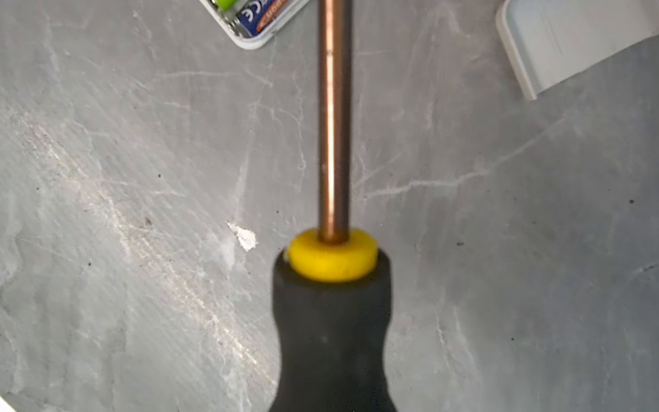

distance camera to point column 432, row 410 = 202 mm
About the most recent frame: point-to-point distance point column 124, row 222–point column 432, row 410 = 150 mm
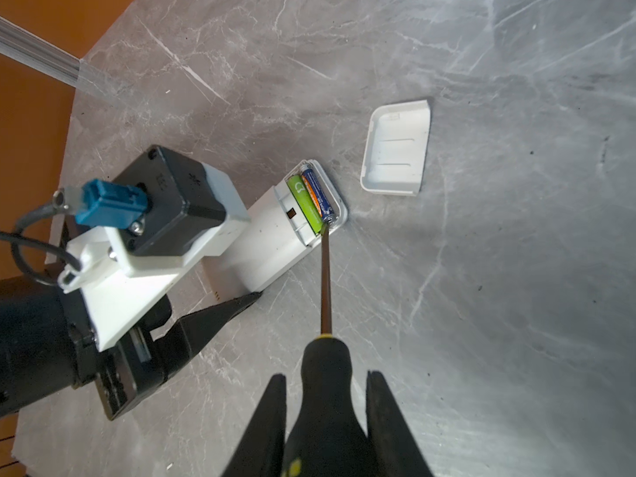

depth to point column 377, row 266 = 190 mm
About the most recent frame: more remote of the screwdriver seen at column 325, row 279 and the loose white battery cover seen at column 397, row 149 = The loose white battery cover
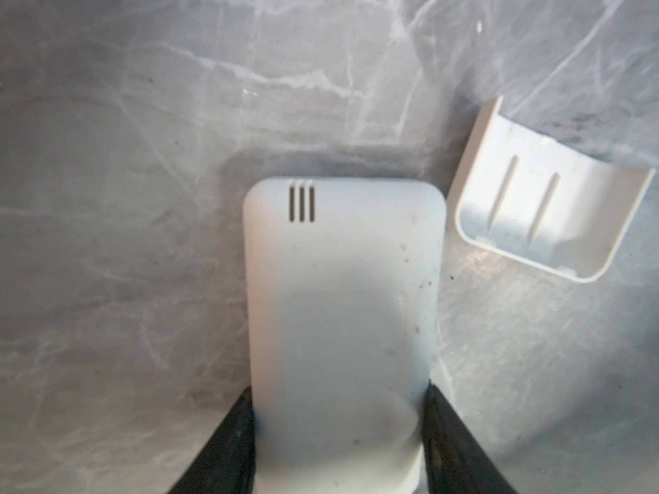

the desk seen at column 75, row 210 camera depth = 83 mm
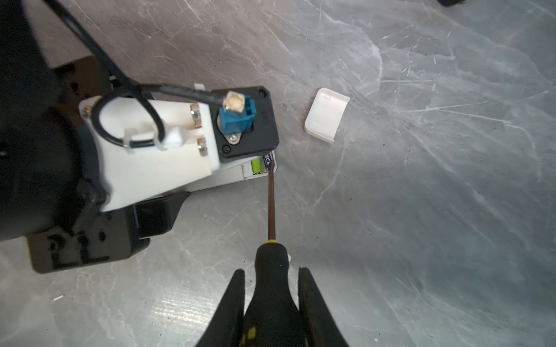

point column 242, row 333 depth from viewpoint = 61 mm
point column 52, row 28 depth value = 254 mm
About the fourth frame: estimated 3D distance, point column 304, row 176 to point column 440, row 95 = 196 mm
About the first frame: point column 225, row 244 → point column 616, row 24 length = 173 mm
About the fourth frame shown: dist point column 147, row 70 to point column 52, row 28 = 146 mm
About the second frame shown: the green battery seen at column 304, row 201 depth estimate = 208 mm
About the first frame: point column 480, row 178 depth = 185 mm
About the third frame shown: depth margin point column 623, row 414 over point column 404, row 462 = 27 mm
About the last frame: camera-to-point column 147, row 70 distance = 241 mm
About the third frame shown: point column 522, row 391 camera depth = 110 mm
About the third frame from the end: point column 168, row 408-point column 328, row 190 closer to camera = Point column 328, row 190
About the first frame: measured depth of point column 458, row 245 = 190 mm
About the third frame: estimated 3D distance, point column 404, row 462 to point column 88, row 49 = 139 mm
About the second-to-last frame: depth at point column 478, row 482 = 61 mm
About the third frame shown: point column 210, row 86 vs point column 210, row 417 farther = Point column 210, row 417
